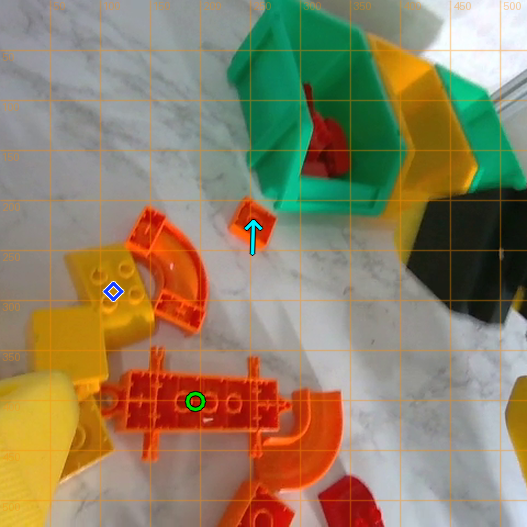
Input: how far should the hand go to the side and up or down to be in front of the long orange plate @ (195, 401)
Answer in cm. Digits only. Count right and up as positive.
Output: [-5.6, -11.9]
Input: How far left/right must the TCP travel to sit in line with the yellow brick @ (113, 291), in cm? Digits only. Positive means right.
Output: -10.2
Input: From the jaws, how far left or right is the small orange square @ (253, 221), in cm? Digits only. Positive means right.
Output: -3.2
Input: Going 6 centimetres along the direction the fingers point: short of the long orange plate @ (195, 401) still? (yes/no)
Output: yes
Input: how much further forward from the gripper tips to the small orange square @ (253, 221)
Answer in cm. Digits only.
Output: 24.1
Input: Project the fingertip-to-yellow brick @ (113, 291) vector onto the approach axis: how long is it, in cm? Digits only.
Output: 13.3
